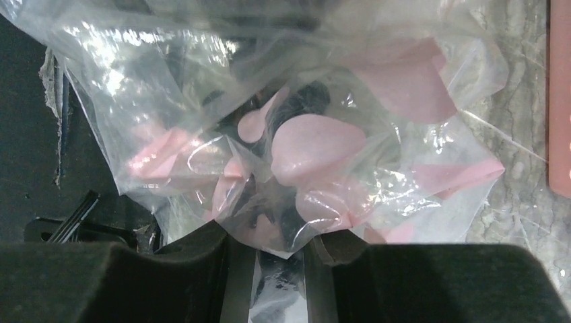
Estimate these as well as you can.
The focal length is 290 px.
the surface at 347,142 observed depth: 0.085 meters
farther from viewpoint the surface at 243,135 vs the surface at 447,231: the surface at 447,231
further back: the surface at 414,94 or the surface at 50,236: the surface at 50,236
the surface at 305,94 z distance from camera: 0.090 meters
